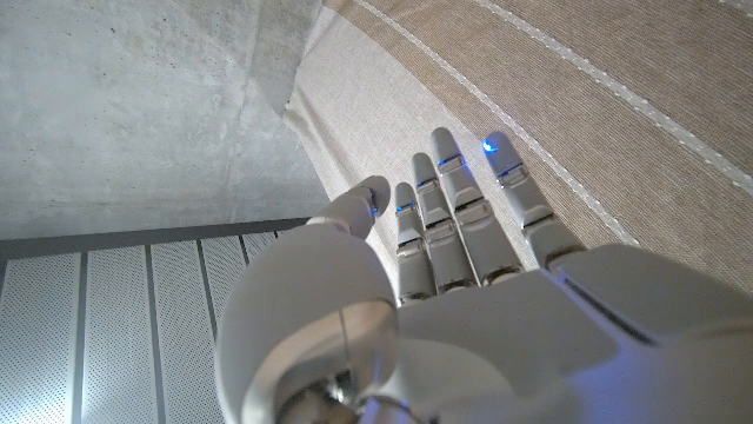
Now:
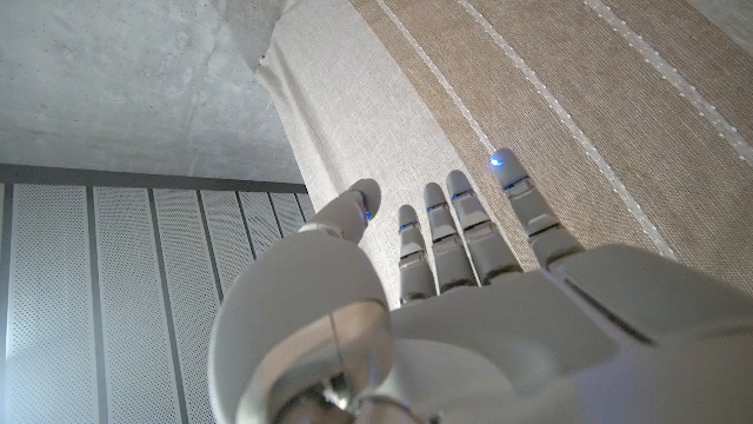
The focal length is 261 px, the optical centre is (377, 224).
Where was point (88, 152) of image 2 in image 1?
[145, 214]
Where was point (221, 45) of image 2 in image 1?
[250, 98]
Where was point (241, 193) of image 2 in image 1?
[280, 232]
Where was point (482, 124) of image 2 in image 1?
[529, 128]
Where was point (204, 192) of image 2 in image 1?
[245, 236]
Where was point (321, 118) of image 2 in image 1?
[348, 150]
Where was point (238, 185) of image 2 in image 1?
[276, 225]
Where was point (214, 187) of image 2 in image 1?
[255, 230]
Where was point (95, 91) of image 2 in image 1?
[148, 159]
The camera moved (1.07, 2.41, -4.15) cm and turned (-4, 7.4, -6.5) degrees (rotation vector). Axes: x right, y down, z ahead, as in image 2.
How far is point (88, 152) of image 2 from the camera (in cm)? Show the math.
Same point in image 1: (145, 214)
Lens distortion: small
Without the rotation = (145, 214) rotated by (4, -7.4, 6.5) degrees = (78, 161)
Parallax in x = 78 - 88 = -10 px
Pixels from centre = 78 - 377 = -299 px
Depth = (focal length · move right - pixels from centre · move ahead) / parallax = (261 · 1.07 - (-299) · (-4.15)) / (-10) = (279.27 - 1240.85) / (-10) = -961.58 / (-10) = 96.2 cm
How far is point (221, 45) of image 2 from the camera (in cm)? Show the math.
Same point in image 1: (250, 98)
Lens distortion: small, but non-square pixels can throw off triangulation
Estimated depth ≈ 87.8 cm
